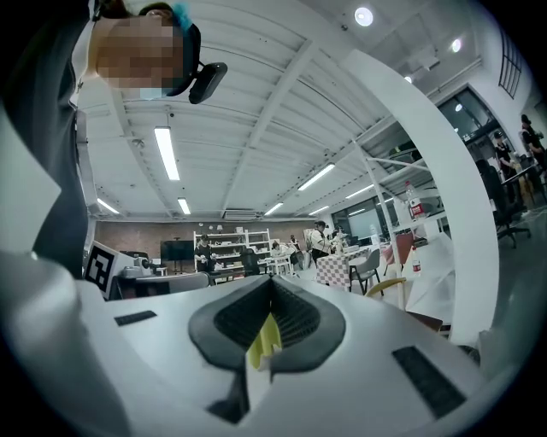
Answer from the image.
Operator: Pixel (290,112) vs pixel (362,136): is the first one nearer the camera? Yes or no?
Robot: no
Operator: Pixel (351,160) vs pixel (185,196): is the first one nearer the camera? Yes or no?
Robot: yes
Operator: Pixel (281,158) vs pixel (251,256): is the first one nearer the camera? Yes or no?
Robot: yes
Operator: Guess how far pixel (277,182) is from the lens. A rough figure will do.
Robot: 360 centimetres
